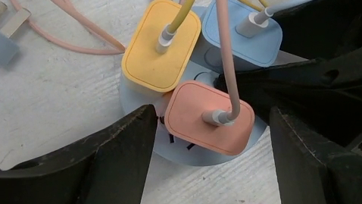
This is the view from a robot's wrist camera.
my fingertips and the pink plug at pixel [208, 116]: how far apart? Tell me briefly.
15 mm.
